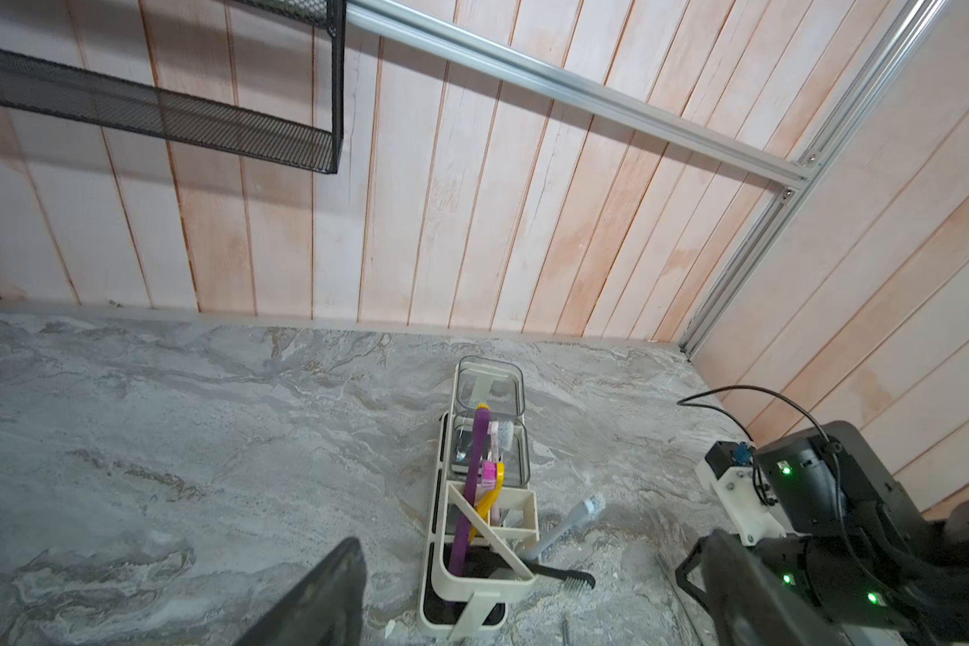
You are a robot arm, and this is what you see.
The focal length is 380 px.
1. Is the target, the purple brush @ (x=481, y=421), left or right of where the fingers are?
[A] right
[B] left
B
2. would 3 in of forward travel leave the gripper short of the purple brush @ (x=481, y=421)
[A] Yes
[B] No
A
